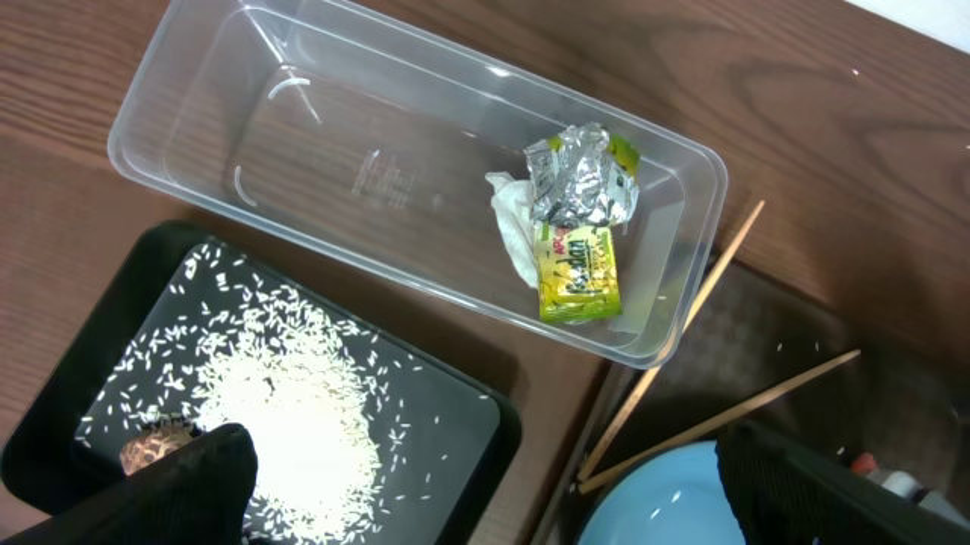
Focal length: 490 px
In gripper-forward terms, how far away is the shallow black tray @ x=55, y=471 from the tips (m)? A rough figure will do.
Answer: ~0.15 m
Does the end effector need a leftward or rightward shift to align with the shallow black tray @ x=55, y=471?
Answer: left
